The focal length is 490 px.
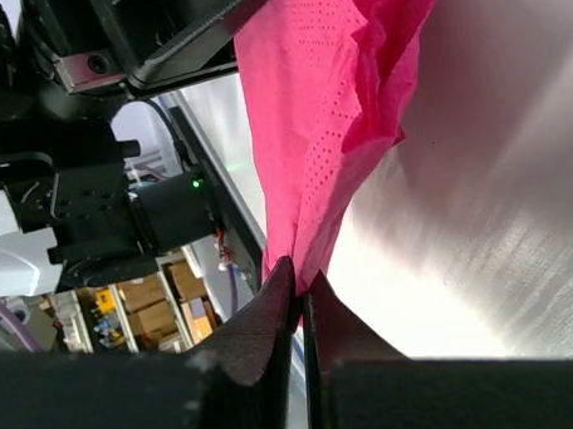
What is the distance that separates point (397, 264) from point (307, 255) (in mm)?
69

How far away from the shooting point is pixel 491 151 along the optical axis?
4.32 inches

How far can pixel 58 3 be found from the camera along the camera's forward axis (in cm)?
15.5

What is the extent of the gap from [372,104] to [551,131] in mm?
35

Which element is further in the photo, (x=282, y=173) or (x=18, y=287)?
(x=18, y=287)

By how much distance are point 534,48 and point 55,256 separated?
348 mm

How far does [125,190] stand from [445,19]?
0.24 m

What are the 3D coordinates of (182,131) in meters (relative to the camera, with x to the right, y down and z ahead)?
(-0.095, -0.077, 0.455)

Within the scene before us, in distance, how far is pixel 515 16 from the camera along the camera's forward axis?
9.0 cm

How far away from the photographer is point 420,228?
0.15 m

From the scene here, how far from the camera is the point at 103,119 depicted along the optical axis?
0.27m

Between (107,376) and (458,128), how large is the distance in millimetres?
105

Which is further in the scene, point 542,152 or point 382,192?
point 382,192

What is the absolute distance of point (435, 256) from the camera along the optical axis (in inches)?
5.94

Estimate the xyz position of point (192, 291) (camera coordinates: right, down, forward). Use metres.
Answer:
(-0.749, 0.619, 3.998)

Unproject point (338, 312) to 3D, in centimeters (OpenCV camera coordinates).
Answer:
(1.1, 2.0, 9.9)

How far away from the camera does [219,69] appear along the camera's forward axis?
175mm

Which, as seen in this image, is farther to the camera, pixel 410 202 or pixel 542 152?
pixel 410 202

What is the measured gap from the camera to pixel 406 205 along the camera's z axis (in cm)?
15.5

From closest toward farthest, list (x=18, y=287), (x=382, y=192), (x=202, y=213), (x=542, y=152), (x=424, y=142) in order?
(x=542, y=152) → (x=424, y=142) → (x=382, y=192) → (x=18, y=287) → (x=202, y=213)

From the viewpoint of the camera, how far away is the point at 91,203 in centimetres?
29.7

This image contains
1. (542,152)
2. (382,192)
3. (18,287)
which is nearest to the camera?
(542,152)

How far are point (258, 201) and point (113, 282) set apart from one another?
0.505 ft
